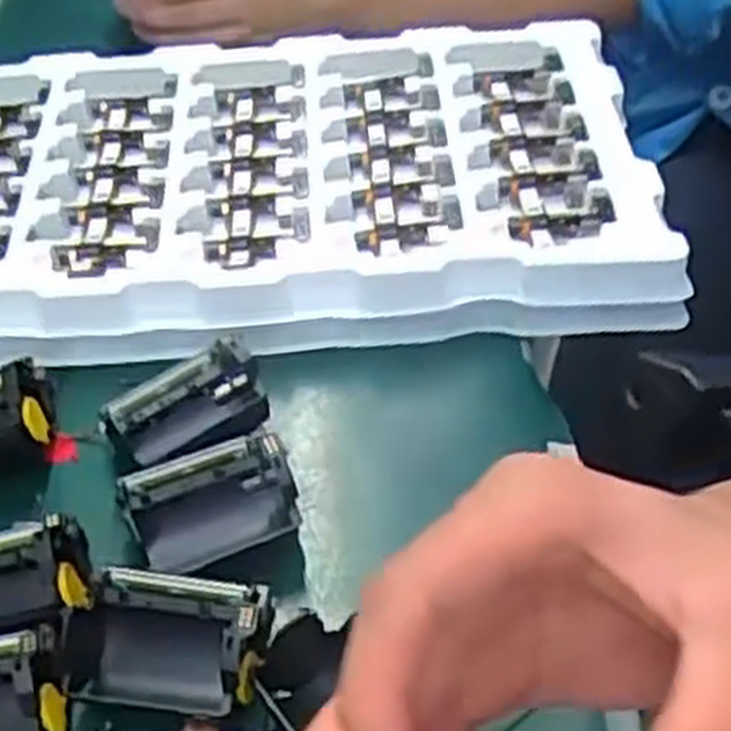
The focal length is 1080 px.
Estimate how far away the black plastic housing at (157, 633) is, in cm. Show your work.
Opposite edges: (66, 630), (258, 657)
True span: about 7.3 cm
Span in pixels = sqrt((258 - 66)^2 + (657 - 630)^2) = 194 px
Depth = focal length * true span / span in pixels = 1080 * 7.3 / 194 = 40.6 cm
